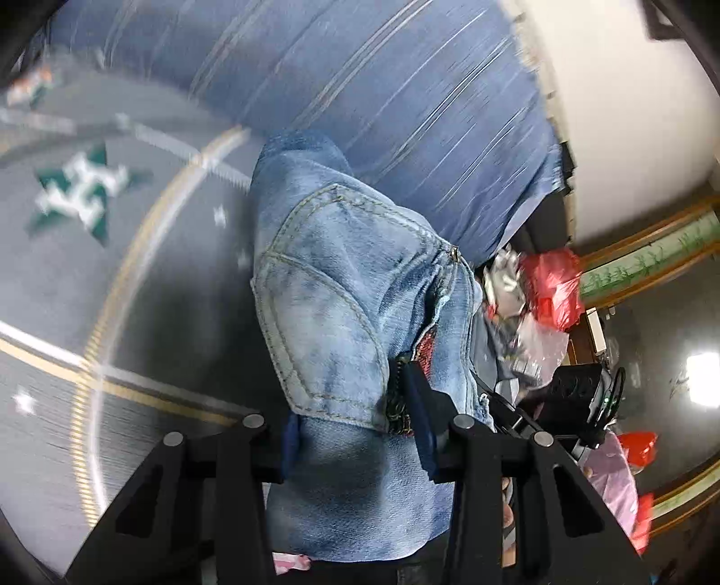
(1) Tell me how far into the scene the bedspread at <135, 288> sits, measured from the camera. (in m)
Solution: 0.143 metres
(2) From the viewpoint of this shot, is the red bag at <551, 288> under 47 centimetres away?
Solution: No
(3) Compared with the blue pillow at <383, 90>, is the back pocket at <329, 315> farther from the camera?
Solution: No
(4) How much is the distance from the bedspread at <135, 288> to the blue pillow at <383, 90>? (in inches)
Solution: 14.9 inches
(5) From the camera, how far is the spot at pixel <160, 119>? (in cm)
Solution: 19.2 centimetres
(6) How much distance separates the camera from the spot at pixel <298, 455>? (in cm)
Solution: 8.6 centimetres
